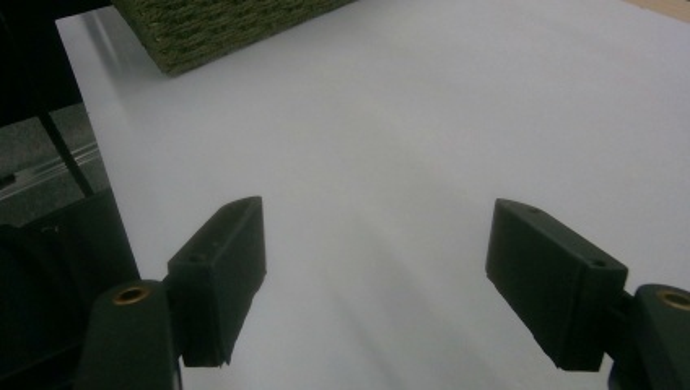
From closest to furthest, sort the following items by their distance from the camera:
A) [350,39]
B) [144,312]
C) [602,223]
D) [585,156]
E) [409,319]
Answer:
[144,312], [409,319], [602,223], [585,156], [350,39]

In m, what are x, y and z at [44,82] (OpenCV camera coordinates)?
(-0.916, -0.346, 1.074)

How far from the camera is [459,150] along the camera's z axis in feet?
0.843

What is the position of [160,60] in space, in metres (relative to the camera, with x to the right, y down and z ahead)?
(-0.167, -0.122, 0.320)

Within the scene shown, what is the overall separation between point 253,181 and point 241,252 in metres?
0.176

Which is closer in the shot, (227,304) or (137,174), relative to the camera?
(227,304)

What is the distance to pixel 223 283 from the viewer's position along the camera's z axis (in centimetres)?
7.1

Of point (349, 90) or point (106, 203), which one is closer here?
point (349, 90)

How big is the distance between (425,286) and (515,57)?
0.240m

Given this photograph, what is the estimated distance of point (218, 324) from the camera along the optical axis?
0.069 metres

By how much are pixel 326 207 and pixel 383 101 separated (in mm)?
114

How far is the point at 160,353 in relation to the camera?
0.052 metres

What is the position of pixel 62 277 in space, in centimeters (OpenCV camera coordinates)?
(-21.4, 6.3, 26.6)

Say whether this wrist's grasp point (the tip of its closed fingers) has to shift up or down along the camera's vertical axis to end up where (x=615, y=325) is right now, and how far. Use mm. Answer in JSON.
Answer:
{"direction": "down", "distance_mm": 19}

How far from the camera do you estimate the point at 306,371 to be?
17.5 centimetres

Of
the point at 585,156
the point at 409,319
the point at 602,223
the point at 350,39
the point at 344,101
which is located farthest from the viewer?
the point at 350,39

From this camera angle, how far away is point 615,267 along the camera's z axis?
0.220 ft

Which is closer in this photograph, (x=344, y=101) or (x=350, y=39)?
(x=344, y=101)

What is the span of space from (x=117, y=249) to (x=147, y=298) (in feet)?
0.894

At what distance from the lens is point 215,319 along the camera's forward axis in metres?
0.068

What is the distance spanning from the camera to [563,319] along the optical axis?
73mm

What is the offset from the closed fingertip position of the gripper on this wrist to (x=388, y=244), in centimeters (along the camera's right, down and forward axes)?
(1.8, 2.4, 10.2)

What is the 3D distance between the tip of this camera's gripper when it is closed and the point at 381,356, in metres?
0.100

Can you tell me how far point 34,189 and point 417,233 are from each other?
1.354 metres

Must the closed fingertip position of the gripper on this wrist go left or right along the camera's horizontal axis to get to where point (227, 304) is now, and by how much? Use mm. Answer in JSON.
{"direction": "left", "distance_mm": 33}

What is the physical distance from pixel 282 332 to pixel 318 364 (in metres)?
0.026

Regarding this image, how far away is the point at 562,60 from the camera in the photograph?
1.019 feet
